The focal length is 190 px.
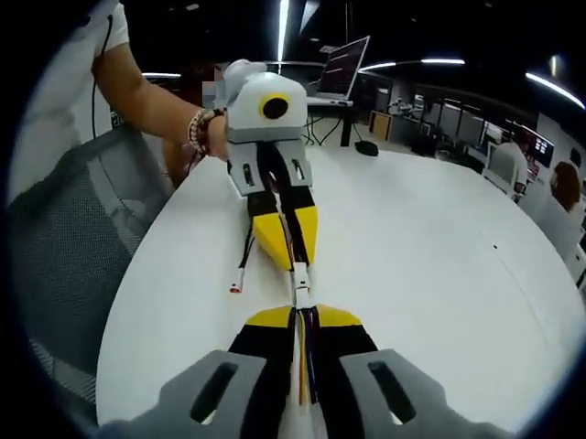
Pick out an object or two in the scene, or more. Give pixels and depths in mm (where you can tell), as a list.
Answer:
- spare cable (242, 267)
- laptop (341, 69): 509 mm

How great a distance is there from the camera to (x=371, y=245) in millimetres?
232

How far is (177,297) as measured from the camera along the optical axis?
0.158 meters

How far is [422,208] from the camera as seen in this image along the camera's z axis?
31.5cm

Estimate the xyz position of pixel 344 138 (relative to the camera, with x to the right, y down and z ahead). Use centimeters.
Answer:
(18.8, -35.1, 73.5)

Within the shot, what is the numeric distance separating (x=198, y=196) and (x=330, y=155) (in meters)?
0.359

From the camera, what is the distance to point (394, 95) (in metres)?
4.026

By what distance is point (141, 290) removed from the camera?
15.4 cm

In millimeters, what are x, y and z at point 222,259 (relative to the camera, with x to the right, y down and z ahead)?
(-87, 41, 205)

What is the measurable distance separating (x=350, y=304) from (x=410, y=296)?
6.9 cm

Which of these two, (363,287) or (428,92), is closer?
(363,287)

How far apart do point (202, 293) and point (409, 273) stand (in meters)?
0.226

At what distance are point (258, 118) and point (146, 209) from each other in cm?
29.2

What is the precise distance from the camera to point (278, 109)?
14.7cm

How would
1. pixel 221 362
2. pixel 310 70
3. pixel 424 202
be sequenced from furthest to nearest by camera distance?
pixel 310 70, pixel 424 202, pixel 221 362

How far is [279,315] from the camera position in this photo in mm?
101

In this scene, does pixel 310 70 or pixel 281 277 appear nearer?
pixel 281 277

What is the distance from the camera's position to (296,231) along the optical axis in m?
0.163
